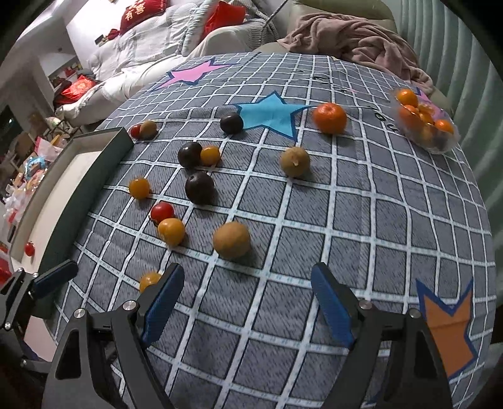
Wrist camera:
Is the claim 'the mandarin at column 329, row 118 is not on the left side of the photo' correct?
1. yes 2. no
1
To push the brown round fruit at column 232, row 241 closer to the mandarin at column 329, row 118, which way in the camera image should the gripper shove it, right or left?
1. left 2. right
2
